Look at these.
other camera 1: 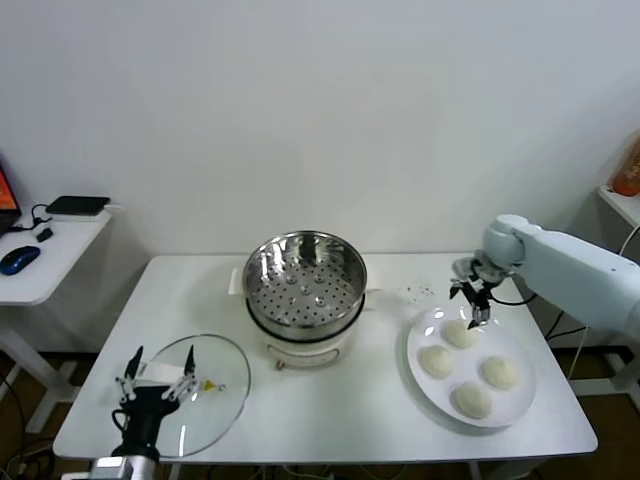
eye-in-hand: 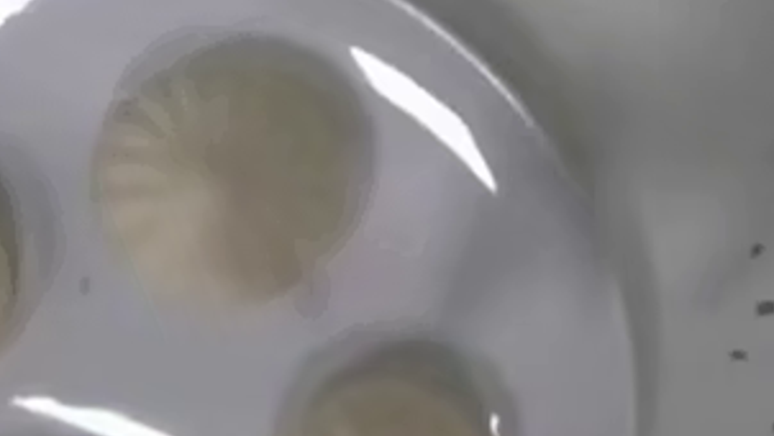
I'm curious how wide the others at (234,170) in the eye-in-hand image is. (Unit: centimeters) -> 9.1 cm
